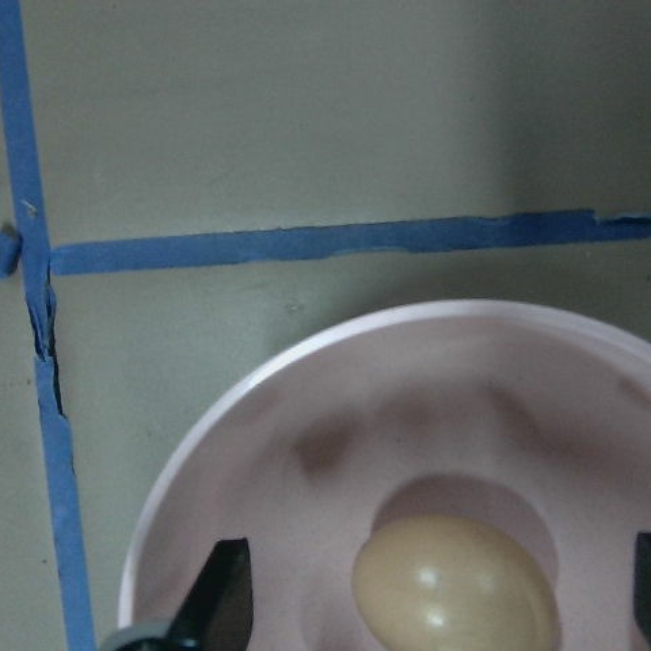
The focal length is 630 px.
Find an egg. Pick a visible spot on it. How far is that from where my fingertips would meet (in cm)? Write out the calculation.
Where the fingertips would meet: pixel (437, 552), depth ≈ 16.0 cm
Egg: pixel (453, 590), depth ≈ 16.4 cm
Forward = object depth - fingertip depth = 16.4 - 16.0 = 0.4 cm
Right of the fingertips ≈ 0.5 cm
Down from the fingertips ≈ 1.1 cm
Total distance = √(forward² + right² + down²) = √(0.4² + 0.5² + 1.1²) = 1.3 cm
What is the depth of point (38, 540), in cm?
20.7
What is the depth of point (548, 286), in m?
0.19
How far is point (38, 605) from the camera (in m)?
0.21
